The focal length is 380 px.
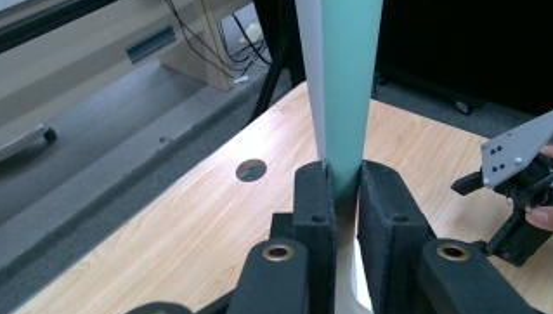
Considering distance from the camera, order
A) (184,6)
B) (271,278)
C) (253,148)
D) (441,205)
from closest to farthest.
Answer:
1. (271,278)
2. (441,205)
3. (253,148)
4. (184,6)

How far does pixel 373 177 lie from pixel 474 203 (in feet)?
1.48

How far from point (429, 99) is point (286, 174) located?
1235 millimetres

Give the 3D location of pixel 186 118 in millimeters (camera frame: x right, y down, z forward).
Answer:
(-404, -171, 1753)

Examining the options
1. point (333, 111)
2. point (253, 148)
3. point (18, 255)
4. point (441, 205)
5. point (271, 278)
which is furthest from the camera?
point (18, 255)

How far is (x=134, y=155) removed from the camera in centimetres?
162.5

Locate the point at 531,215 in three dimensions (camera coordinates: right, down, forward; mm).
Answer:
(237, 55, 329)

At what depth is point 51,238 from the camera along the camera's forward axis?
1.39 meters

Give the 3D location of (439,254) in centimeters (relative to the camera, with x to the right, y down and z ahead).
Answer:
(3.0, 1.8, 6.6)

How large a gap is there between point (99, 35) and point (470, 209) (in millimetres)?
1329

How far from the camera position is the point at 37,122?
132.8 cm

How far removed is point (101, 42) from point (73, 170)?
56.6 cm

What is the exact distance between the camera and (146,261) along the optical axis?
1.676 ft

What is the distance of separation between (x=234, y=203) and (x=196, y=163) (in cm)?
102.5

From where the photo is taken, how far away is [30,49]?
1233mm

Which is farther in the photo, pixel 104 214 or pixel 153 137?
pixel 153 137

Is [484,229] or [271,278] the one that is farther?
[484,229]

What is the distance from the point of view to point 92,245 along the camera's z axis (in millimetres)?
1341

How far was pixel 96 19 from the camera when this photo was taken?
1334mm

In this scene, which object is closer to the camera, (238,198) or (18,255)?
(238,198)

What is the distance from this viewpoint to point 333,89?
81mm

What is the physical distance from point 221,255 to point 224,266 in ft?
0.06

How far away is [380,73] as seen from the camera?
5.426ft
